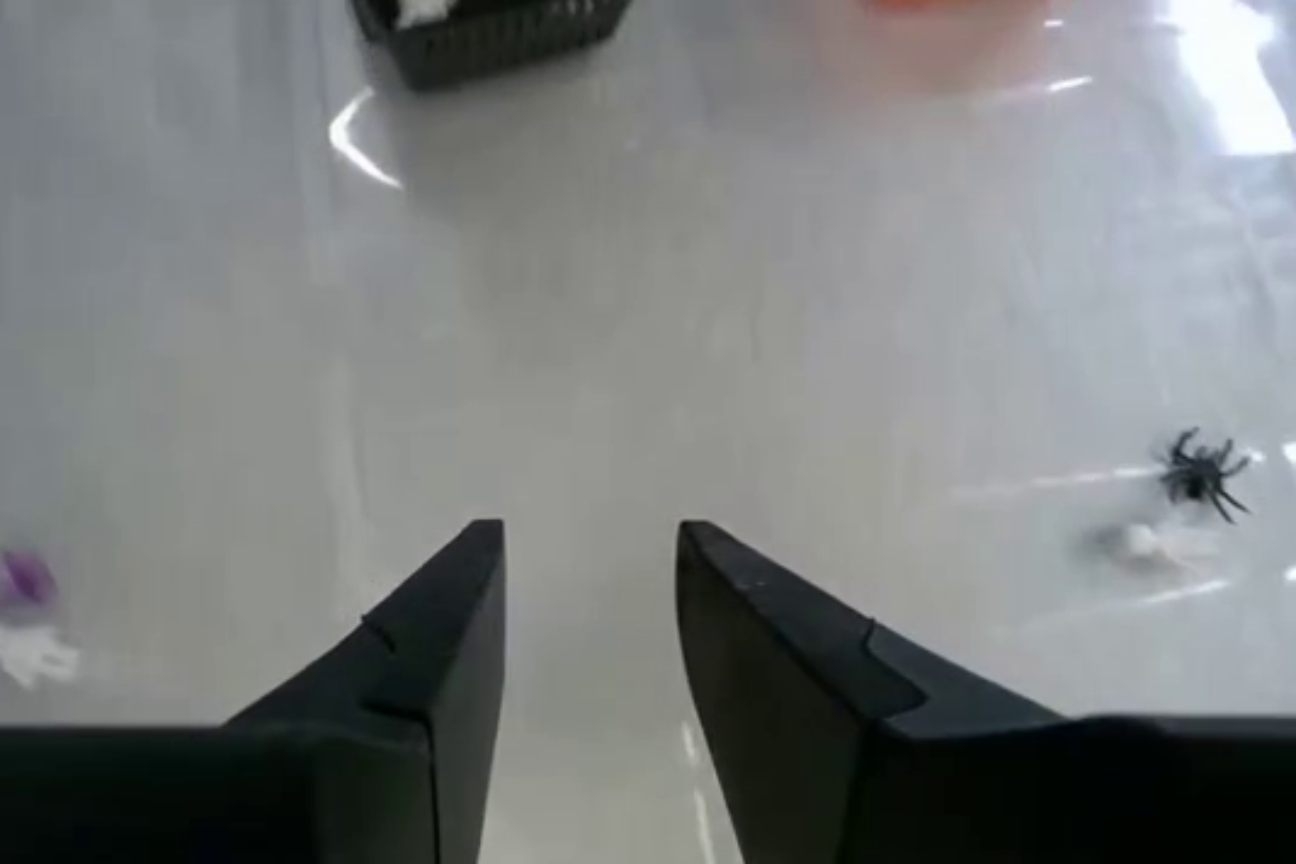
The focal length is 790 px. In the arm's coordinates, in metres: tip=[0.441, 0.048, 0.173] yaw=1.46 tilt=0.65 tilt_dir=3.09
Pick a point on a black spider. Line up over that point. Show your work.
Black spider: at (1207, 469)
Going straight down, the gripper lands at: (583, 631)
Gap right in the picture ~ 0.231 m
Gap up in the picture ~ 0.058 m
Picture right, in the arm's axes = (cos(yaw), sin(yaw)) = (cos(1.46), sin(1.46)) = (0.111, 0.994)
Picture up, in the arm's axes = (-sin(yaw), cos(yaw)) = (-0.994, 0.111)
Move = gap right * picture right + gap up * picture up = 0.231 * (0.111, 0.994) + 0.058 * (-0.994, 0.111) = (-0.032, 0.236) m
Goal = tip + move = (0.441, 0.048) + (-0.032, 0.236) = (0.409, 0.284) m
Distance to move = sqrt((-0.032)**2 + 0.236**2) = 0.238 m
Lined up before the move (within 0.02 m)? 0.238 >= 0.02, so no
